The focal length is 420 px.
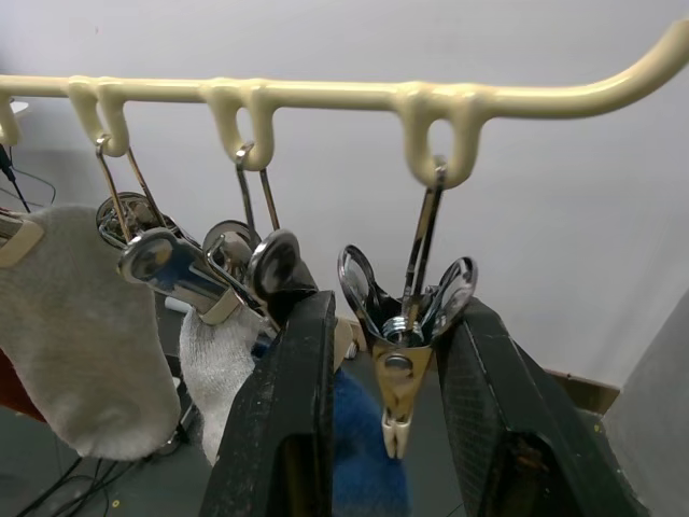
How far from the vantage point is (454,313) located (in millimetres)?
83

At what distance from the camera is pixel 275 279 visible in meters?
0.09

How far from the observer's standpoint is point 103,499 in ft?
2.72

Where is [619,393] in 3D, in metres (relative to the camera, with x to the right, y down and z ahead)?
(0.599, 0.301, 0.909)

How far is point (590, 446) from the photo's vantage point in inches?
2.39

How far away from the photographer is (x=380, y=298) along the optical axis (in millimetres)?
95

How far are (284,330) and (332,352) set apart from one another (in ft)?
0.04

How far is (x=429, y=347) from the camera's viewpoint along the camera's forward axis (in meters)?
0.08

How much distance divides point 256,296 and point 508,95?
0.208ft

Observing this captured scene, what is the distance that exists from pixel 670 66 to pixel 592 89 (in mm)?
11

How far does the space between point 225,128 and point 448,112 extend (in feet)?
0.18

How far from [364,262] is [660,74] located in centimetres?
6.5

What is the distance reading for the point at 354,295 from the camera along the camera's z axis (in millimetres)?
94

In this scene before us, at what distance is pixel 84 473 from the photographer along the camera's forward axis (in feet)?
2.80

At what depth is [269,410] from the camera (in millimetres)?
64

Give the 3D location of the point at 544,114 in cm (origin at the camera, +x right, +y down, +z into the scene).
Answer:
(3.6, -2.6, 7.5)

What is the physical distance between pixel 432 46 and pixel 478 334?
2.513ft

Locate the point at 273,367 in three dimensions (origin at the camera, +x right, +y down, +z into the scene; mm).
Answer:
(-12, 19, 72)
